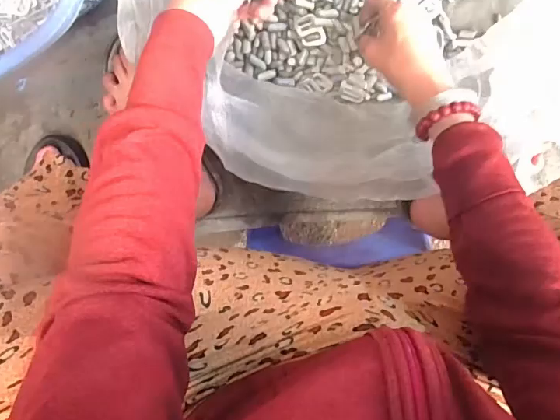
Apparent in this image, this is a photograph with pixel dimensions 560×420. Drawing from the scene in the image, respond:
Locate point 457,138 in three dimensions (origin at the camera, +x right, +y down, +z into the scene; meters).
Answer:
(0.135, -0.058, 0.346)

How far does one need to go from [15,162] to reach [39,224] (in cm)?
31.0

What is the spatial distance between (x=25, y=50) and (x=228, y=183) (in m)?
0.284

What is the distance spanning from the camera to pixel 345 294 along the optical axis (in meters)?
0.392

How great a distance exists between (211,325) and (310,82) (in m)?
0.278

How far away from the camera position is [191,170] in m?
0.327

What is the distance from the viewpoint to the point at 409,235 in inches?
21.47

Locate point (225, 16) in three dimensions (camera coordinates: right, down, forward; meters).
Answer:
(-0.039, -0.158, 0.363)

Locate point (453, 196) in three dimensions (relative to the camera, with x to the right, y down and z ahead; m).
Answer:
(0.131, -0.014, 0.345)

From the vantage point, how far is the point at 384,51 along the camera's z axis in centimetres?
39.5

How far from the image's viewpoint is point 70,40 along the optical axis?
51.5 cm

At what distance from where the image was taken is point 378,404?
20.5cm

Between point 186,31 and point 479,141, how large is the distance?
0.225 m

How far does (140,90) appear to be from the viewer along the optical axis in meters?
0.315

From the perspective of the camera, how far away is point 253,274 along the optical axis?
0.414 meters

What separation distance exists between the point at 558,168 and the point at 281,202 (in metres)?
0.352

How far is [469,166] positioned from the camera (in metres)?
0.331

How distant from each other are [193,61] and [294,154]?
0.540 ft
